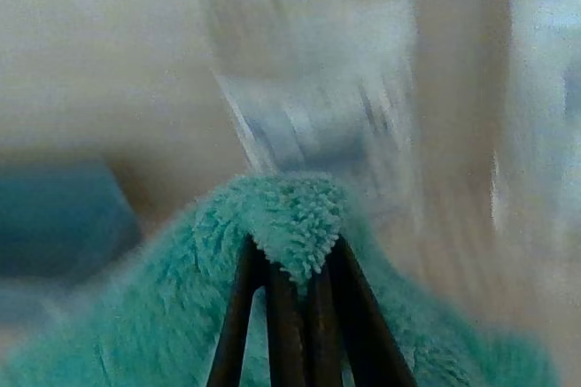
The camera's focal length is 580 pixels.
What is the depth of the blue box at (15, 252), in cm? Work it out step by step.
Physical span ~ 6.7 cm
Opposite edges: (10, 168), (20, 322)
Span in pixels = sqrt((20 - 10)**2 + (322 - 168)**2) = 154 px
Depth = focal length * physical span / span in pixels = 580 * 6.7 / 154 = 25.2 cm
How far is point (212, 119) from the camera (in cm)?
23.6
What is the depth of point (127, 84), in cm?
23.0
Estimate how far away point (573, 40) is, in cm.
13.9
